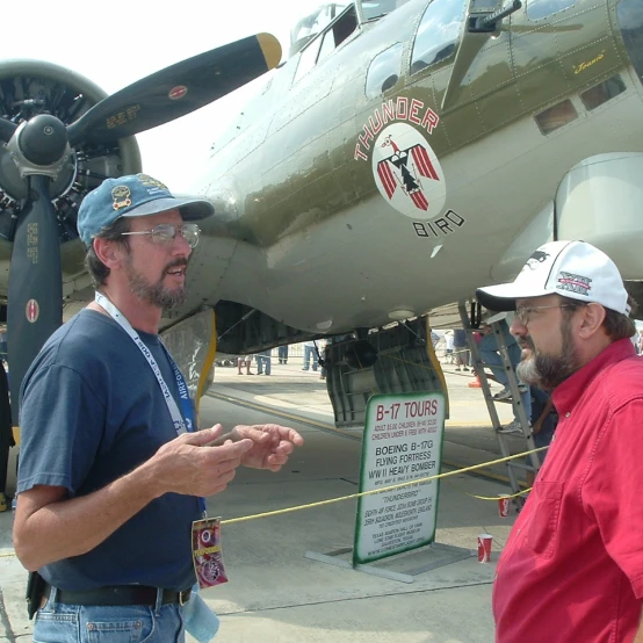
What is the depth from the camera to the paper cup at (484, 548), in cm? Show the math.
Edge pixels: (485, 533), (484, 563)
Actual size across the line of sight ≈ 20.4 cm
Size in the image = √((485 - 484)² + (563 - 533)²) = 30 px
Focal length ≈ 760 px
Distance from the camera = focal length × actual size / size in the image = 760 × 20.4 / 30 = 516.8 cm
